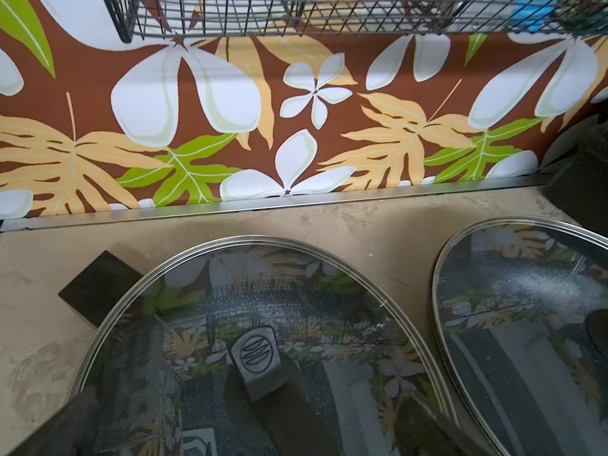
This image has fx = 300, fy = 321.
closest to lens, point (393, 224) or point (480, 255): Point (480, 255).
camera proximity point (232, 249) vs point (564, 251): Point (232, 249).
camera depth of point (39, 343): 29.5 cm.
